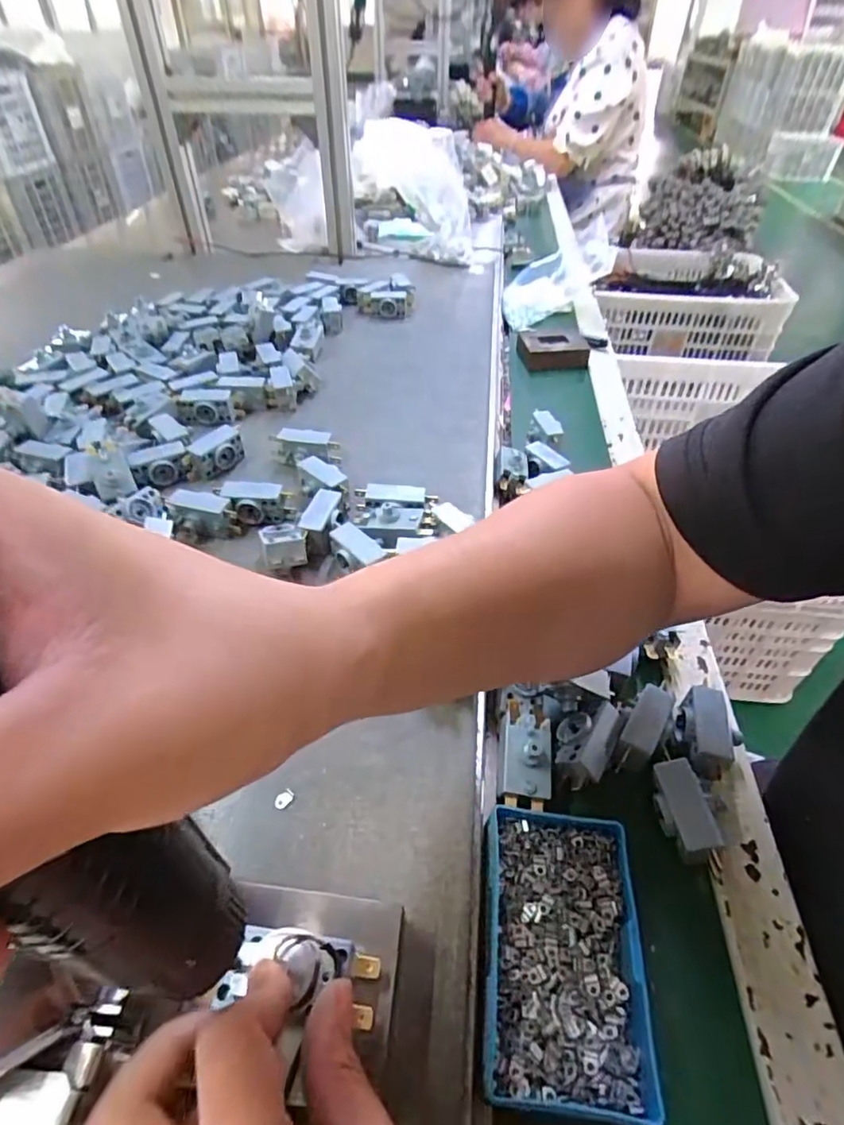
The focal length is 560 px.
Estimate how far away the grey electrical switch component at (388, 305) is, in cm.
74.1
